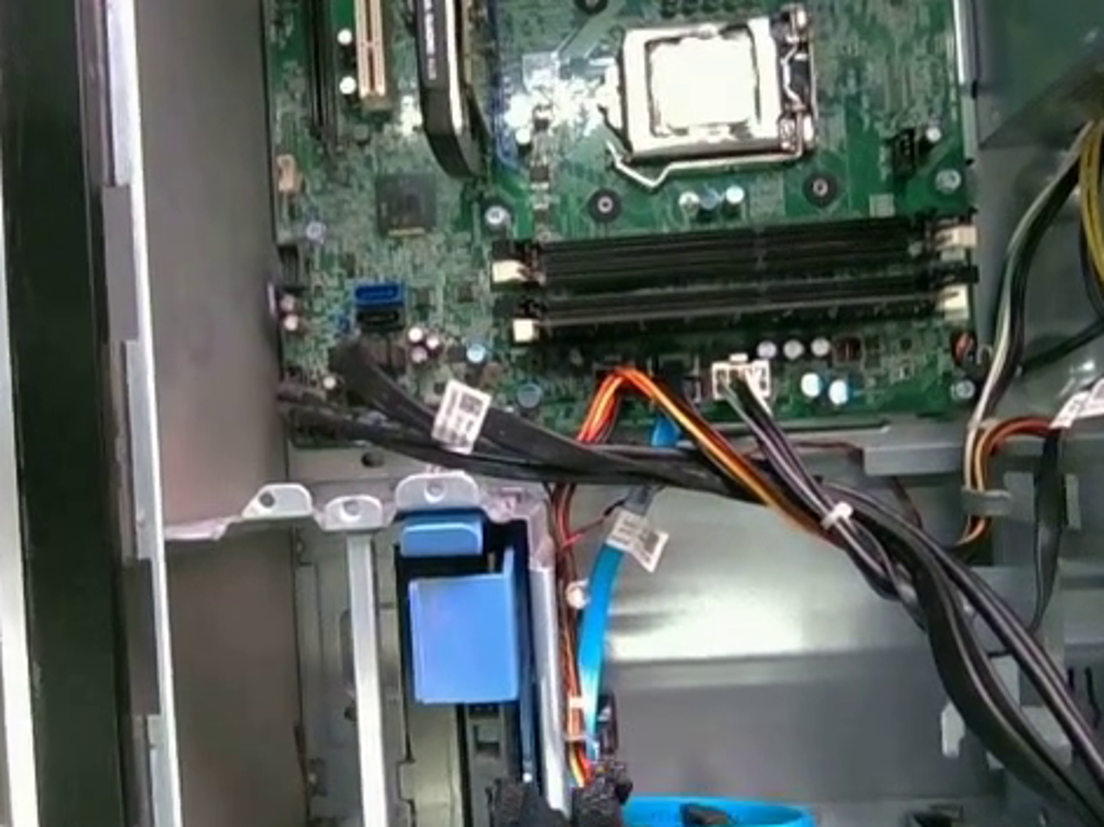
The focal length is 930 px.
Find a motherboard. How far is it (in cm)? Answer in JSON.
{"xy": [598, 127], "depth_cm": 32.8}
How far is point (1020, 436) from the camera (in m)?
0.29
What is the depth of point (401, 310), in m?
0.33
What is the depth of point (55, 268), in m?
0.18
